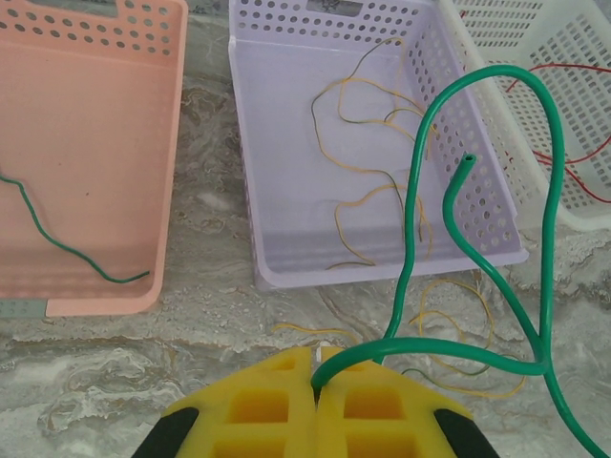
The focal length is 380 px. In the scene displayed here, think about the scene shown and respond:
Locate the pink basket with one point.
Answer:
[95, 29]

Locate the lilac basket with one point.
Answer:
(247, 143)

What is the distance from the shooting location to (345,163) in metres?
0.424

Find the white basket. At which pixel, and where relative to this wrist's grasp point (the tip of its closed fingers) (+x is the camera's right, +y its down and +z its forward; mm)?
[535, 57], offset (348, -302, 482)

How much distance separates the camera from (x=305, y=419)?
6.1 cm

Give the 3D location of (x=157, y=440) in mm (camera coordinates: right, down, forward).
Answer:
(-23, 32, 56)

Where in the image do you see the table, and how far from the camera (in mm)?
[210, 324], 325 mm

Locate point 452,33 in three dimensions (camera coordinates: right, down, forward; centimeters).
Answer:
(16.3, -22.3, 42.2)

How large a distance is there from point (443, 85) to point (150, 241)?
0.369m

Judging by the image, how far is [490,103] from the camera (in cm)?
38.8

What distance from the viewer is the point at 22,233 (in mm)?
309

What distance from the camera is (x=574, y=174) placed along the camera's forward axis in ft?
1.708

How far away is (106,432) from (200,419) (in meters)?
0.282

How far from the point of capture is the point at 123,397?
0.288 m

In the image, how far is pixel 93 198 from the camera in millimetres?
334

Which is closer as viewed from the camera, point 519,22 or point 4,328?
point 4,328

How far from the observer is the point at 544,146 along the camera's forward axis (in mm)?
526

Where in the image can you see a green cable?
(420, 172)

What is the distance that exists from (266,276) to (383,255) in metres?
0.165

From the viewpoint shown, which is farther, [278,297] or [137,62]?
[137,62]

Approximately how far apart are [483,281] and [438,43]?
0.286m

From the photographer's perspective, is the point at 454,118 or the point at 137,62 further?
the point at 454,118
